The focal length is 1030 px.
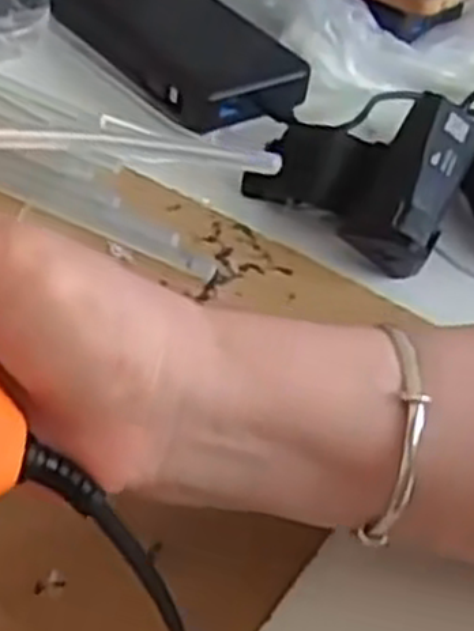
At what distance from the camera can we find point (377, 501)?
0.964 ft

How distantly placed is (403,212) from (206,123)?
12.3 cm

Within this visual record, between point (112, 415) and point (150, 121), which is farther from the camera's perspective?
point (150, 121)

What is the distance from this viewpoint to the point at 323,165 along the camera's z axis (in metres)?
0.448

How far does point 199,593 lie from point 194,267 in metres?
0.142

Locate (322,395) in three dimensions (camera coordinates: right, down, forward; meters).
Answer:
(0.023, 0.021, 0.284)

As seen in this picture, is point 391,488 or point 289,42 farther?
point 289,42

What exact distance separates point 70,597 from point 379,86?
0.323 meters

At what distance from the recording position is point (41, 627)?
0.301 metres

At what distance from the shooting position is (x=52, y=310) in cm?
25.1

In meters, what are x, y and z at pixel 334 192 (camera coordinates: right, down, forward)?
(0.042, -0.054, 0.446)

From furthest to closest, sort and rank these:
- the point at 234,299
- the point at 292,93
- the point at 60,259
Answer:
1. the point at 292,93
2. the point at 234,299
3. the point at 60,259

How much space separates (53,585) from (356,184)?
217 mm

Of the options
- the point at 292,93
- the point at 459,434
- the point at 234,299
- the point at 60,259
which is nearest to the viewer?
the point at 60,259

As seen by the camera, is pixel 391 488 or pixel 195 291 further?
pixel 195 291

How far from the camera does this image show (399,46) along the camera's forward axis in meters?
0.516

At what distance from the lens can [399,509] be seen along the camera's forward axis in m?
0.294

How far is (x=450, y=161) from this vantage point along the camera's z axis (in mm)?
418

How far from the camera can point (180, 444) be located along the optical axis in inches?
10.96

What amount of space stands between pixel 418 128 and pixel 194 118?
0.366 feet

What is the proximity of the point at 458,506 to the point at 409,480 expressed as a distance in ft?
0.052

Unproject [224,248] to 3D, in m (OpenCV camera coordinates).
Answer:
(-0.005, -0.028, 0.426)

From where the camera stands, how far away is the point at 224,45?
537mm
